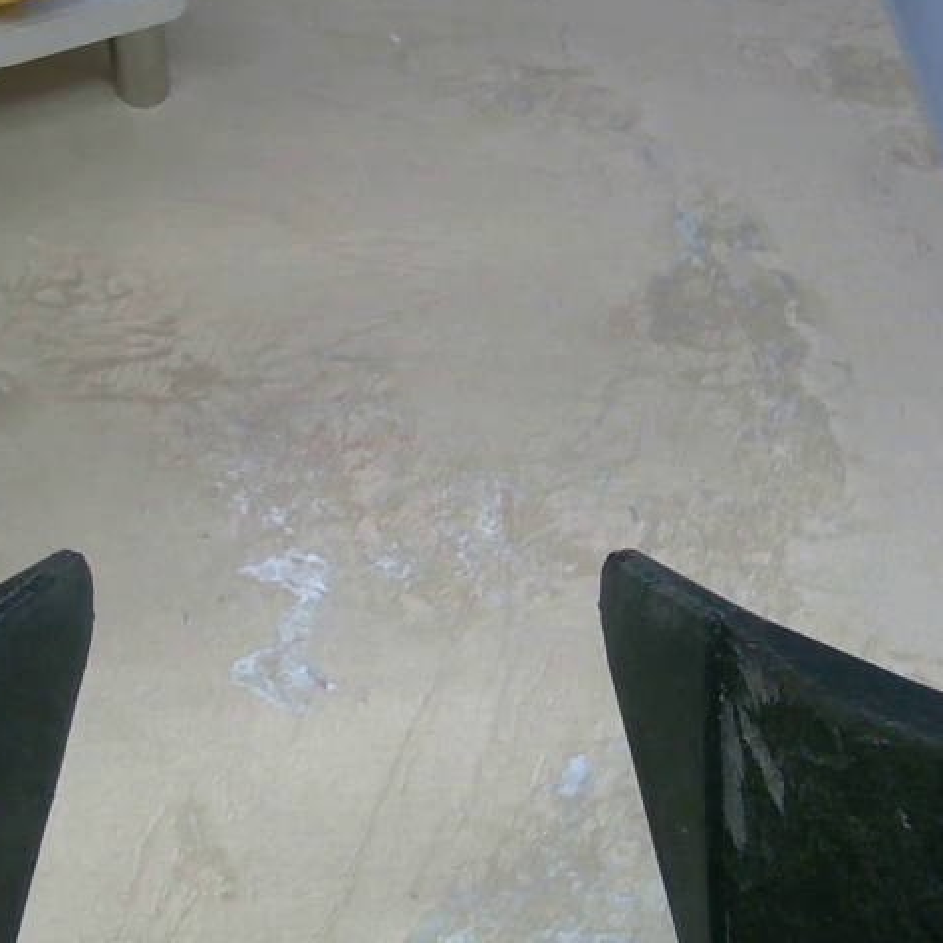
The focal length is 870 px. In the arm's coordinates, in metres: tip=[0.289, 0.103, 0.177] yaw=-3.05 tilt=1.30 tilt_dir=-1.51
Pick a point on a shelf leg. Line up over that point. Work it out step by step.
Shelf leg: pixel (137, 66)
Going straight down, the gripper lands at: (301, 712)
Offset right in the image ~ -0.081 m
Offset up in the image ~ 0.272 m
Image right, in the arm's axes = (cos(yaw), sin(yaw)) = (cos(-3.05), sin(-3.05)) = (-0.996, -0.091)
Image up, in the arm's axes = (-sin(yaw), cos(yaw)) = (0.091, -0.996)
Move = offset right * image right + offset up * image up = -0.081 * (-0.996, -0.091) + 0.272 * (0.091, -0.996) = (0.105, -0.264) m
New position = tip + move = (0.289, 0.103) + (0.105, -0.264) = (0.394, -0.161) m
Distance to move = sqrt(0.105**2 + (-0.264)**2) = 0.284 m
Lined up before moving (within 0.02 m)? 0.284 >= 0.02, so no
